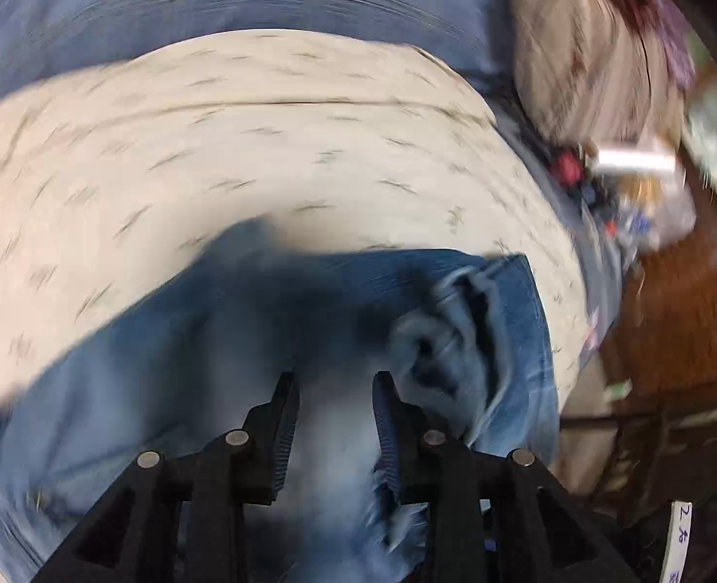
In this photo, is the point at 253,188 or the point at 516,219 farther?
the point at 516,219

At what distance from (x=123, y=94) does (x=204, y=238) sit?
18.4 centimetres

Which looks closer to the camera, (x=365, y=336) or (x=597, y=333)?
(x=365, y=336)

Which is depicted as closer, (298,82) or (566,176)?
(298,82)

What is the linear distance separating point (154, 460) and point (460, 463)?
3.24 inches

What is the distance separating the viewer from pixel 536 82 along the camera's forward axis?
0.35 meters

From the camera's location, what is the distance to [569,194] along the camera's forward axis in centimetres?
39.4

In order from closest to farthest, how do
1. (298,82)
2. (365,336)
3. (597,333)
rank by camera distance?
(365,336) → (298,82) → (597,333)

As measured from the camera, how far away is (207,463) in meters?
0.06

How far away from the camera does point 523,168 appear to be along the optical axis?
0.35 metres

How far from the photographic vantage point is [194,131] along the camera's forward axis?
0.576ft

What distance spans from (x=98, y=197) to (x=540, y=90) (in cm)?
58.9

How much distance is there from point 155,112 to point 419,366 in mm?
265

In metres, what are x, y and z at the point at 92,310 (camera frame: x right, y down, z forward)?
(-0.145, 0.009, 0.117)

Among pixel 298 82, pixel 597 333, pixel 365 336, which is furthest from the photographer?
pixel 597 333

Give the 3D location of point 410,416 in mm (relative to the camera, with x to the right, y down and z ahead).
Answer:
(17, 41, 92)

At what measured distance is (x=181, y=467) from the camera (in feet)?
0.20

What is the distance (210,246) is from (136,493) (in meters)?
0.14

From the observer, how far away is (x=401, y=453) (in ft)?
0.24

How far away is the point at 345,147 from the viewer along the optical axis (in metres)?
0.22

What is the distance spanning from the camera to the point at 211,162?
173mm

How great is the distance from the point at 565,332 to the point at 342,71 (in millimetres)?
360

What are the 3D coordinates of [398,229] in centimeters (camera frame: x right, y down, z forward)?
(3.0, -4.6, 21.7)
